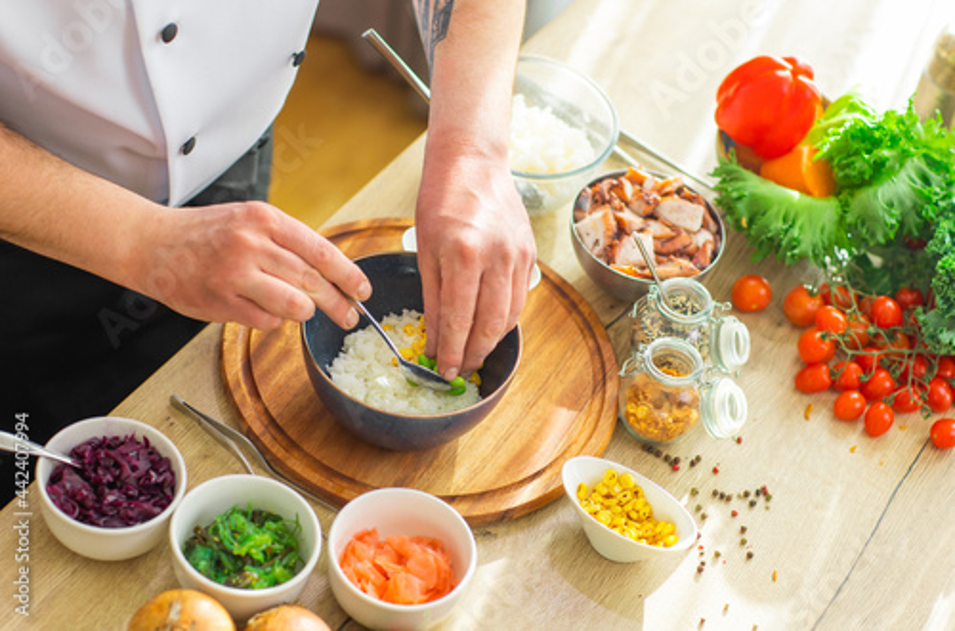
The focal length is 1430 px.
**what is distance of the bowl of red cabbage at (111,488) to the camera
(A) 75.4 in
(B) 38.0 in
(C) 149.6 in**
B

**How much is the width of the bowl of chopped greens at (245,542)?
(A) 17.8 in
(B) 1.9 in
(C) 8.4 in
(D) 3.9 in**
D

**Give an estimate of the distance between the bowl of chopped greens at (245,542) and the bowl of sliced meat at (648,222).
(A) 98.1 in
(B) 31.3 in
(C) 55.4 in
(D) 17.7 in**
D

**Width of the bowl of sliced meat at (648,222) greater than 10 in?
(A) Yes
(B) No**
B

**Give your best guess for how wide the dark ceramic bowl at (379,421) is.
(A) 3.2 in
(B) 5.8 in**
B

**5.6 in: is the bowl of red cabbage at (111,488) wider than that?
(A) Yes
(B) No**
B

